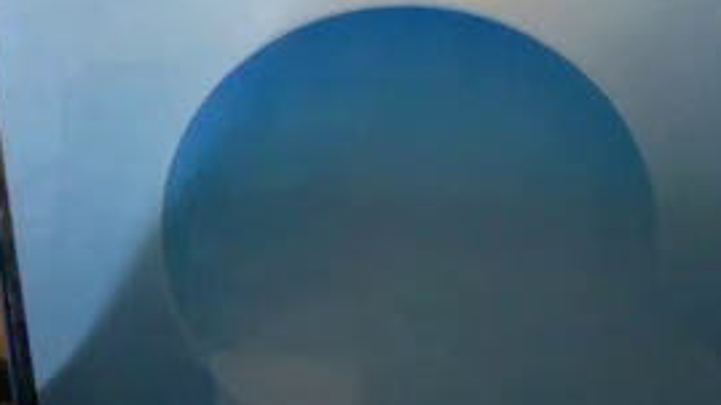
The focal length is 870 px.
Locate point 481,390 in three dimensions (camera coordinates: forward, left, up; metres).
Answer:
(0.081, -0.011, -0.017)

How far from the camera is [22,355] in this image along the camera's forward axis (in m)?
0.085

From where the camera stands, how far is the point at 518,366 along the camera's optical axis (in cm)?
8.0

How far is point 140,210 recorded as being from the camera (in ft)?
0.252

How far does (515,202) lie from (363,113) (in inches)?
0.59

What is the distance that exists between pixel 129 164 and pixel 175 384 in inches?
0.87

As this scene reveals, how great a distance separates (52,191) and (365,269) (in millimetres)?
28

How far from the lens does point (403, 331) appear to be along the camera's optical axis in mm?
79

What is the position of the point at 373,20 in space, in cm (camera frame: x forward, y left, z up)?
(6.9, -0.1, 1.4)

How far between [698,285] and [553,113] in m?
0.021

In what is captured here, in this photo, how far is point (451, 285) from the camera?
0.253ft

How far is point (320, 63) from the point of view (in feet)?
0.231

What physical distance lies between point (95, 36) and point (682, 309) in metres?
0.055

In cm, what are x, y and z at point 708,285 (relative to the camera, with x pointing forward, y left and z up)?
(7.6, -3.1, -0.7)

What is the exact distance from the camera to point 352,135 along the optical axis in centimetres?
7.2

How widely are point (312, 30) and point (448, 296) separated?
0.086 feet

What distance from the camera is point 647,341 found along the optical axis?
78 millimetres

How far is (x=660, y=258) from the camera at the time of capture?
0.075 meters
